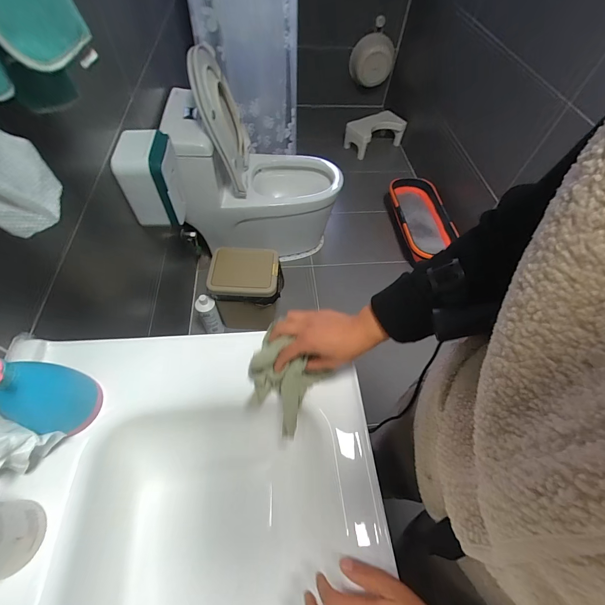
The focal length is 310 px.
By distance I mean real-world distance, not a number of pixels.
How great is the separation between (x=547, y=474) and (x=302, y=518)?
0.41 meters

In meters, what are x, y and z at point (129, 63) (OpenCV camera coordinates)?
(-0.689, -0.954, 1.224)

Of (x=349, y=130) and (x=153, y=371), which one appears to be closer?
(x=153, y=371)

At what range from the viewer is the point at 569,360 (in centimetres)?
16.1

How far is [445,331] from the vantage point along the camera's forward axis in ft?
1.09

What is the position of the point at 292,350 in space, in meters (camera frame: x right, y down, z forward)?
(-0.014, 0.064, 0.413)

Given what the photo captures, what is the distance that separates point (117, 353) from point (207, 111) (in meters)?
0.92

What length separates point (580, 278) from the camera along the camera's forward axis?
0.16 m

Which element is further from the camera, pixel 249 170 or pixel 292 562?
pixel 249 170

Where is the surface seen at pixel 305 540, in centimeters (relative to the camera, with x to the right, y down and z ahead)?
(0.5, 33.7, 43.6)

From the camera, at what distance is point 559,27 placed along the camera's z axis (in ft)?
3.21

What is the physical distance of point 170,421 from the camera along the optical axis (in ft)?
1.50

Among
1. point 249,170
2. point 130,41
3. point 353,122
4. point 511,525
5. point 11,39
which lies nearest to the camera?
point 511,525

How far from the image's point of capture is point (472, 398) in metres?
0.29

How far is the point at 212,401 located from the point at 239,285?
691 millimetres

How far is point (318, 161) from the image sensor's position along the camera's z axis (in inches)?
58.62

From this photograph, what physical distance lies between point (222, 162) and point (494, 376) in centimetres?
120.0

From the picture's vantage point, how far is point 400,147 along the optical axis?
7.633 ft

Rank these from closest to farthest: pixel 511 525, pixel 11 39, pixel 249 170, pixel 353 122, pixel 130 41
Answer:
1. pixel 511 525
2. pixel 11 39
3. pixel 130 41
4. pixel 249 170
5. pixel 353 122

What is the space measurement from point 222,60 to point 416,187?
120.2 centimetres

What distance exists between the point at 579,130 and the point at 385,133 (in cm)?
140.4

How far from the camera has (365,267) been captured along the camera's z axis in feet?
5.49

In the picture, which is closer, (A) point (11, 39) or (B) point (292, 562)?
(A) point (11, 39)
